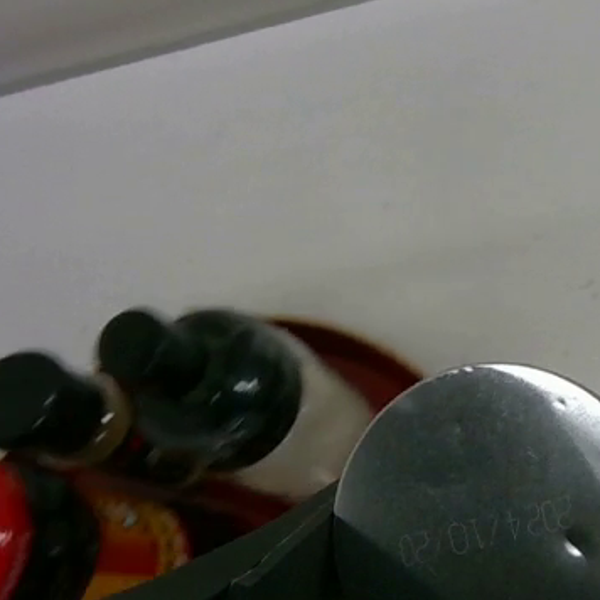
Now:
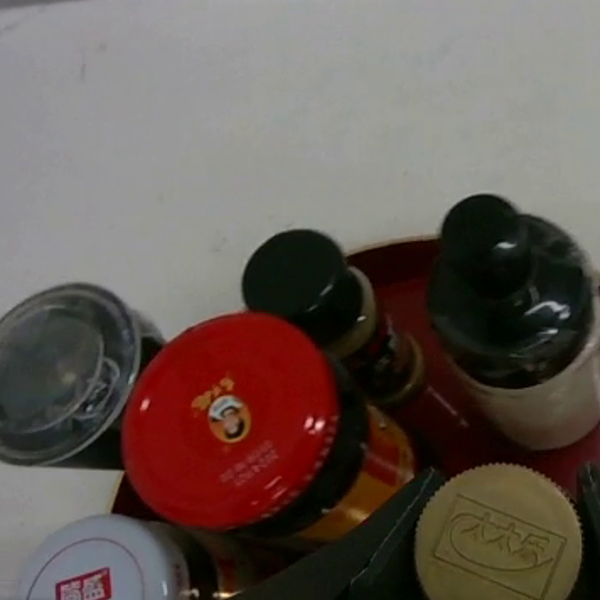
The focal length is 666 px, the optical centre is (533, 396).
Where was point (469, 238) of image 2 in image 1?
[125, 351]
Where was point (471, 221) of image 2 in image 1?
[126, 335]
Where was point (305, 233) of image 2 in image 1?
[24, 356]
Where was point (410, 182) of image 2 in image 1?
[194, 268]
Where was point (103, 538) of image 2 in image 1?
out of view
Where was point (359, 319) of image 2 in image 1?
[104, 419]
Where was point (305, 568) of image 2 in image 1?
on the gripper
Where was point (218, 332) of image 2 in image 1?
out of view
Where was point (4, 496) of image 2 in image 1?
out of view
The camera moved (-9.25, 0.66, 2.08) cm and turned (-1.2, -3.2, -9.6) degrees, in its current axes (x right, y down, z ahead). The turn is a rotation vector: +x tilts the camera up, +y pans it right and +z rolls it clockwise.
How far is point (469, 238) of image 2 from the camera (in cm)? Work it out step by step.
Match in image 1: (125, 351)
Lens distortion: too large to triangulate
Depth by eye ~ 19.0 cm
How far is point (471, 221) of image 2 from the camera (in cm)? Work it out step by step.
Match in image 1: (126, 335)
Lens distortion: too large to triangulate
Depth by eye ~ 19.1 cm
